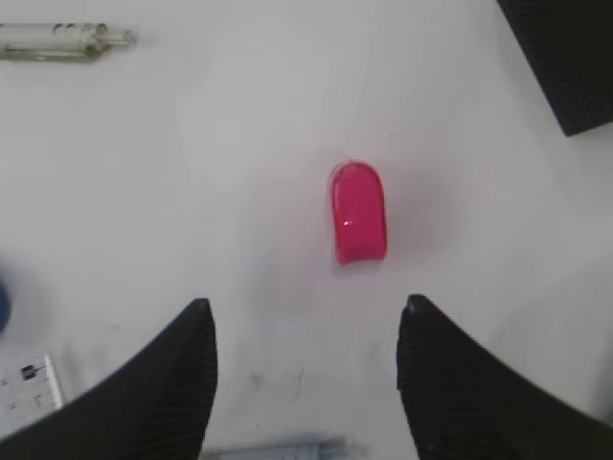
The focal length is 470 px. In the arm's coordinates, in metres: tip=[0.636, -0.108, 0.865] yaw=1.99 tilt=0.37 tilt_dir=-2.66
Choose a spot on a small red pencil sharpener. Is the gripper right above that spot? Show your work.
Small red pencil sharpener: at (358, 200)
Where the gripper would land: (304, 260)
Error right in the picture: about 0.020 m
Error up in the picture: about 0.027 m
Picture right, in the arm's axes = (cos(yaw), sin(yaw)) = (cos(1.99), sin(1.99)) = (-0.407, 0.913)
Picture up, in the arm's axes = (-sin(yaw), cos(yaw)) = (-0.913, -0.407)
Move = error right * picture right + error up * picture up = 0.020 * (-0.407, 0.913) + 0.027 * (-0.913, -0.407) = (-0.033, 0.007) m
New position = tip + move = (0.636, -0.108) + (-0.033, 0.007) = (0.603, -0.101) m
Distance to move = sqrt((-0.033)^2 + 0.007^2) = 0.034 m
Lined up (within 0.02 m)? 0.034 >= 0.02, so no
